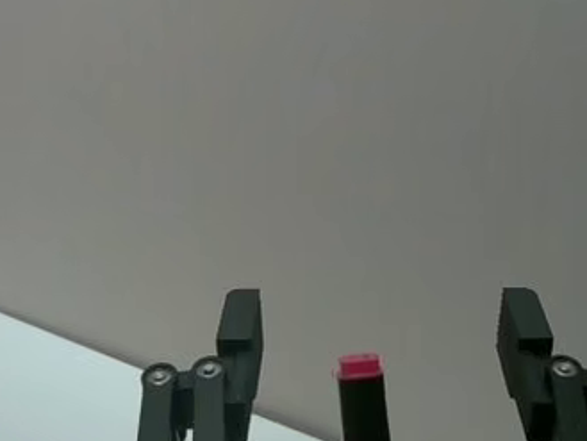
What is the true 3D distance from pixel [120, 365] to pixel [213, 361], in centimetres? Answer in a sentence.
distance from pixel [120, 365] to pixel [213, 361] is roughly 37.3cm
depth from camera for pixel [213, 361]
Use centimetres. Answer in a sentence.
From the lens, pixel [213, 361] is about 15.5cm away.
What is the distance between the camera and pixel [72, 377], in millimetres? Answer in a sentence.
Pixel [72, 377] has a depth from the camera of 493mm.
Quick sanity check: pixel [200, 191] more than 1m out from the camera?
Nope.
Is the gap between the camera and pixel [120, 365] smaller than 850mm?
Yep.
